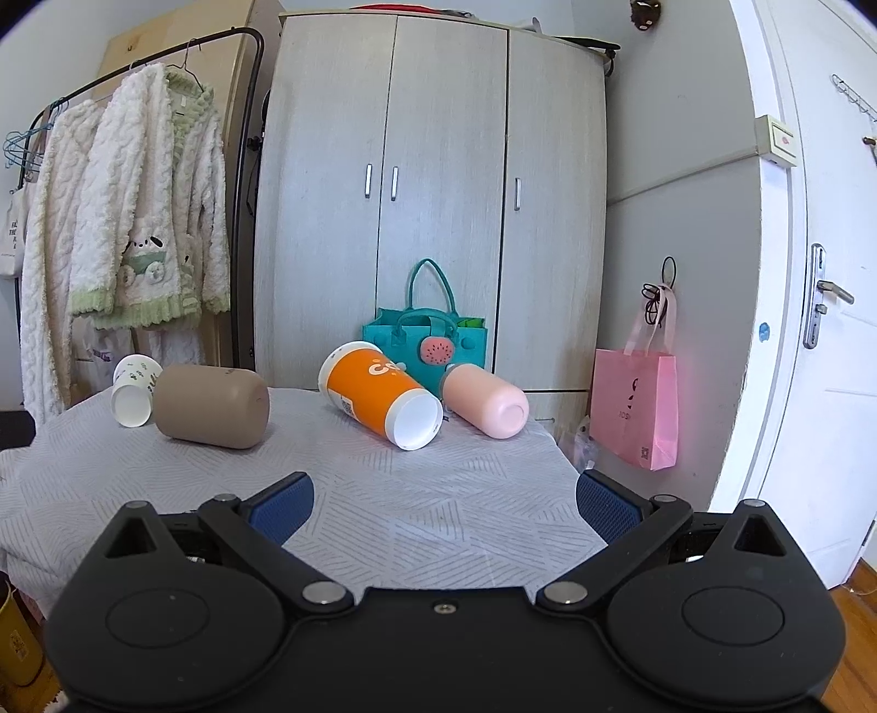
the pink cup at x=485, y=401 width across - 5.9 centimetres
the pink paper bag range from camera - 90.5 centimetres
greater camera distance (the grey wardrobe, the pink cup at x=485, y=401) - the grey wardrobe
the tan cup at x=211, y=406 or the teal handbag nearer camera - the tan cup
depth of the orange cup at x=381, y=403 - 38.6 centimetres
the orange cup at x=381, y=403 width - 7.0 centimetres
